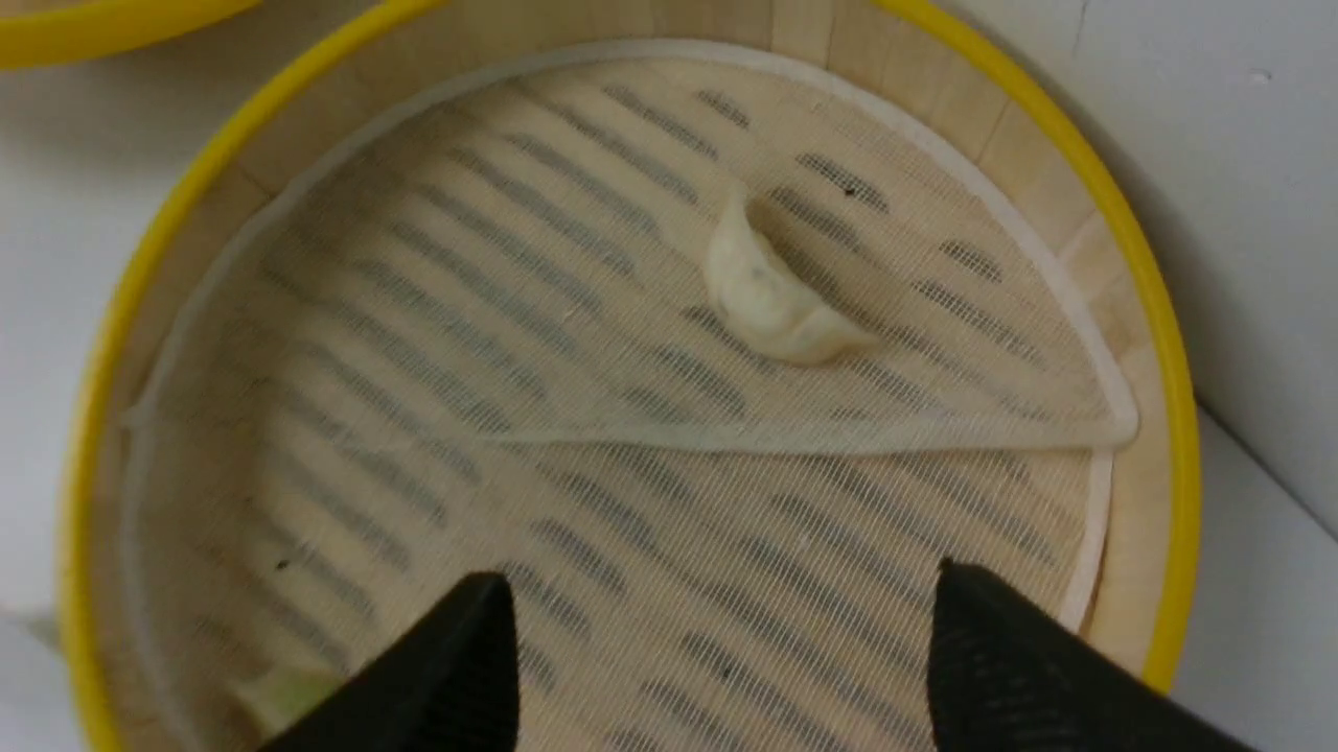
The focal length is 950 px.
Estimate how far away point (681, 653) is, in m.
0.254
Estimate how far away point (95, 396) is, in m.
0.239
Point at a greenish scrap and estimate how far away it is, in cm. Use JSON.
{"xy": [282, 696], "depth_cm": 24.0}
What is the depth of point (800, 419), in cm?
26.7
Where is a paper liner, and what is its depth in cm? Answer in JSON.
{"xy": [626, 501], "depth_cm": 26.5}
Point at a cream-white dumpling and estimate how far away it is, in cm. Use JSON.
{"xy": [775, 299], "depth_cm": 27.5}
